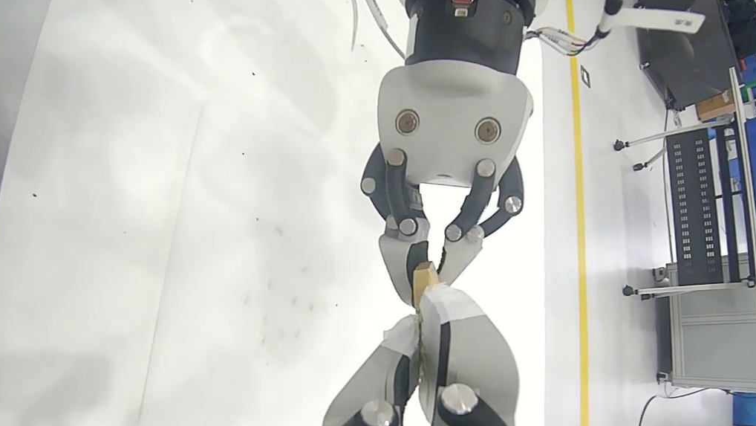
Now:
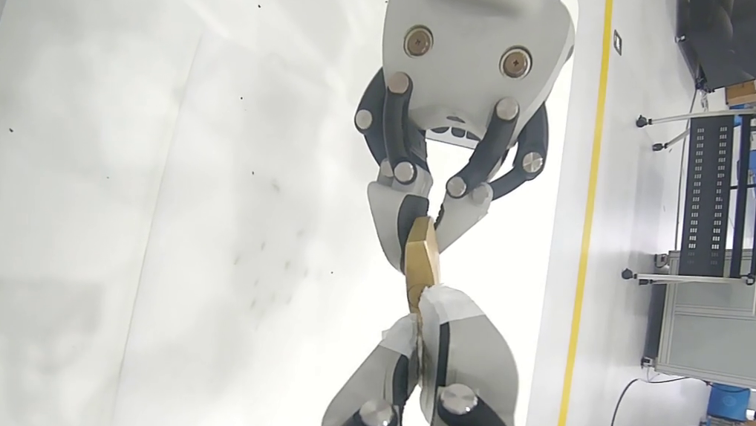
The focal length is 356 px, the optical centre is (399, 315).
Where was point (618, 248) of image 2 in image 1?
[615, 267]
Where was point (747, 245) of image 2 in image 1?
[742, 249]
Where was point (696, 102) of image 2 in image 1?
[669, 121]
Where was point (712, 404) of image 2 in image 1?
[737, 414]
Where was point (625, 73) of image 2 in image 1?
[597, 103]
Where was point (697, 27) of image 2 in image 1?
[659, 52]
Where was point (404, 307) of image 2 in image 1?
hidden
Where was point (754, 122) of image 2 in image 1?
[728, 132]
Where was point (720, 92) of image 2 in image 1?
[691, 109]
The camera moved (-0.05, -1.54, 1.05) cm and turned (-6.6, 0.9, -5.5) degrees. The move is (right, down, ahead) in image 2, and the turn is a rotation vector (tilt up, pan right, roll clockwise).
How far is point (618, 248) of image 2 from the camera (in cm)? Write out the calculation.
In image 1: (615, 267)
Lens distortion: small
Without the rotation = (615, 267) rotated by (6.6, -0.9, 5.5) degrees = (617, 246)
Disparity in y = 246 - 248 = -2 px, too small to triangulate
Depth: about 239.6 cm
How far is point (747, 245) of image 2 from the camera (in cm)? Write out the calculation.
In image 1: (742, 249)
Lens distortion: too large to triangulate
Depth: about 214.6 cm
